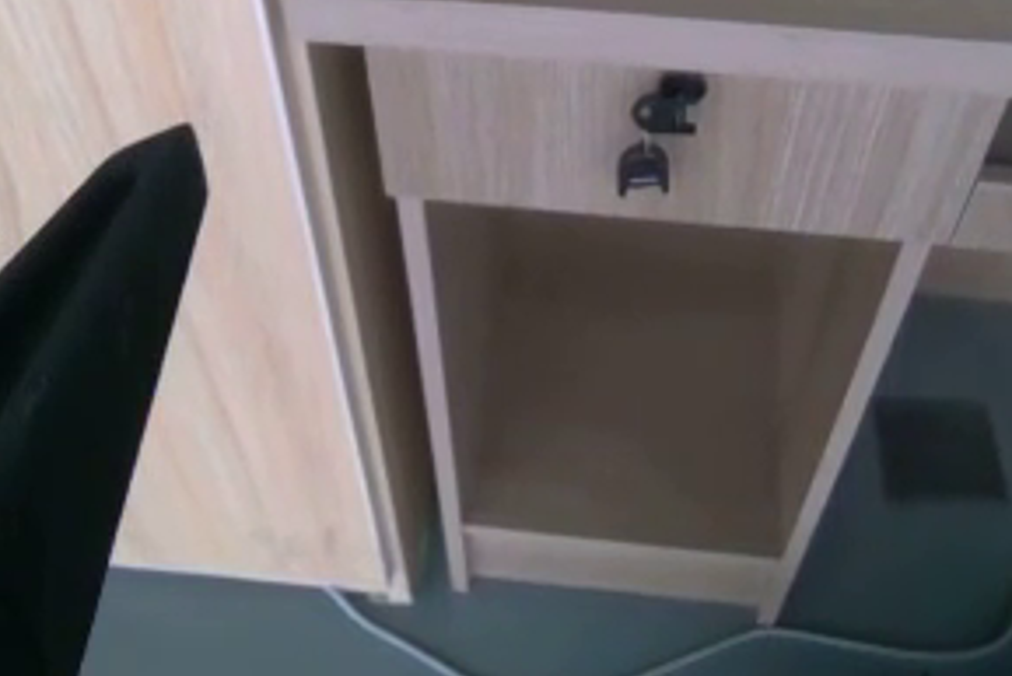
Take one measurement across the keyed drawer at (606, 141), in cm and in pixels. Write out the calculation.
Physical size ≈ 29.1 cm
Opposite edges: (381, 123), (974, 171)
Size in the image = √((974 − 381)² + (171 − 123)²) = 595 px
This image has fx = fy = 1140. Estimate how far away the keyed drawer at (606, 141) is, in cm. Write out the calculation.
Distance from the camera = focal length × physical size ÷ size in the image = 1140 × 29.1 ÷ 595 = 55.8 cm
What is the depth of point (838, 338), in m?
0.772
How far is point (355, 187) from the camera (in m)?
0.642
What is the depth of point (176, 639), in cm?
104.8
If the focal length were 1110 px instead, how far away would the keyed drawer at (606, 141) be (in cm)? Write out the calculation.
Distance from the camera = focal length × physical size ÷ size in the image = 1110 × 29.1 ÷ 595 = 54.3 cm
